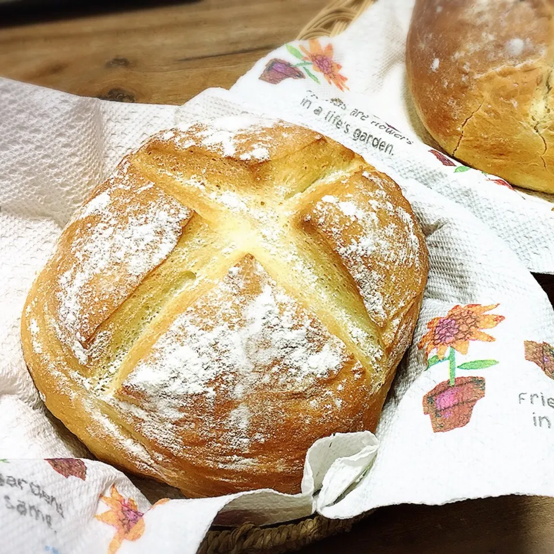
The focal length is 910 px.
Query: does the round bread loaf at pixel (227, 304) sit further than 20 cm away from the lens
Result: Yep
Query: I need the actual distance from the round bread loaf at pixel (227, 304) to the spot at pixel (249, 456), not the on-screen one.
Result: 6.9 cm
Query: From the camera's viewpoint, is the spot at pixel (14, 166) closer in than the spot at pixel (249, 456)?
Result: Nope
Query: At what distance from the camera does the spot at pixel (31, 201) appear?
Result: 50.1 cm
Query: Distance of the spot at pixel (272, 280) from camera < 93 cm?
Result: Yep
Query: How far does the spot at pixel (272, 280) sit from the spot at pixel (14, 166)?
Result: 17.4 cm
